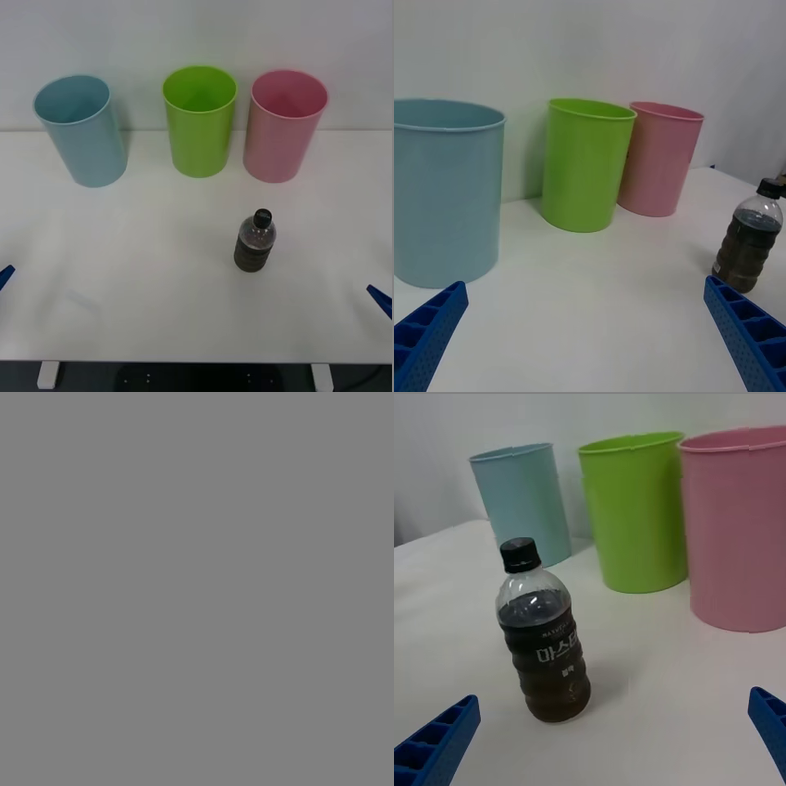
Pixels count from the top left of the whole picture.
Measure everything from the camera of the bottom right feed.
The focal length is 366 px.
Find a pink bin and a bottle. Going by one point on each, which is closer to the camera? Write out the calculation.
Pink bin: pixel (749, 527), depth ≈ 39.5 cm
Bottle: pixel (545, 633), depth ≈ 31.5 cm
Comparison: 31.5 < 39.5
Answer: bottle
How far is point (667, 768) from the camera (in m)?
0.307
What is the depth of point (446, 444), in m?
1.089
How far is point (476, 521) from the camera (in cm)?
114.7
